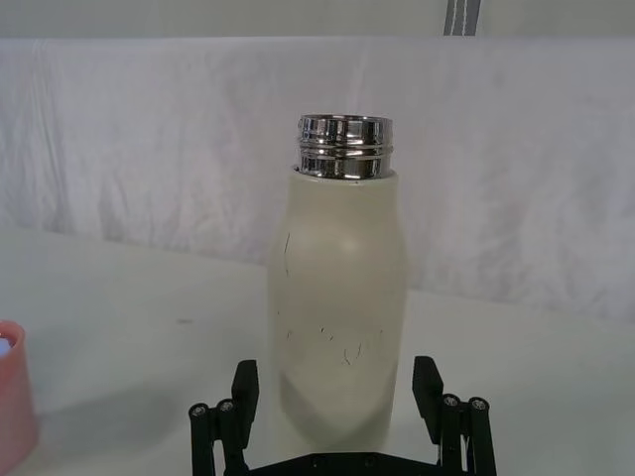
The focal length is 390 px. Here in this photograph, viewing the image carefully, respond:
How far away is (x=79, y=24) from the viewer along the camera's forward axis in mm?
848

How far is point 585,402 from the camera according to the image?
325 mm

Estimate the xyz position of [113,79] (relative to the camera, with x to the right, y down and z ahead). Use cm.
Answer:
(-32.2, -25.6, 60.2)

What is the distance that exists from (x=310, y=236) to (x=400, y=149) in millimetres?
400

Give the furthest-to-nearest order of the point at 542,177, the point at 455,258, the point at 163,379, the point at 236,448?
the point at 455,258 → the point at 542,177 → the point at 163,379 → the point at 236,448

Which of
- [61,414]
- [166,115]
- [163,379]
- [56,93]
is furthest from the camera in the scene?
[56,93]

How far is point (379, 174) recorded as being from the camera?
157 millimetres

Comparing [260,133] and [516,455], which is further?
[260,133]

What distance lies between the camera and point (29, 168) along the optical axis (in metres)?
0.70

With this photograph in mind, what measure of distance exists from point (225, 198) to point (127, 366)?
0.32 m

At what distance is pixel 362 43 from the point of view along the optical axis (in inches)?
19.37

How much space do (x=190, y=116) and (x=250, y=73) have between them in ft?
0.39

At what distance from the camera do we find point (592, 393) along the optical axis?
33.6 cm

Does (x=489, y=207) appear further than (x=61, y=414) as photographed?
Yes

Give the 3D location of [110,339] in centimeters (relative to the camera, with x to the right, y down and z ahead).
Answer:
(-20.9, 9.5, 38.5)

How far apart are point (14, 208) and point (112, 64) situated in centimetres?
37.0

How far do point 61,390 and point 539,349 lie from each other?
0.44m

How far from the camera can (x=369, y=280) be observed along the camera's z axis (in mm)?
151

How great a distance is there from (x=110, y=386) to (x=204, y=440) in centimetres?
23.4

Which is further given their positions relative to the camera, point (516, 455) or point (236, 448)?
point (516, 455)

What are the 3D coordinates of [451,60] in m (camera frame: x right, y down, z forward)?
(0.159, -0.223, 0.471)

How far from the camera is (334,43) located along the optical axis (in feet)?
1.64

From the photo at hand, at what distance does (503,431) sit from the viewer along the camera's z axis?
0.963 feet
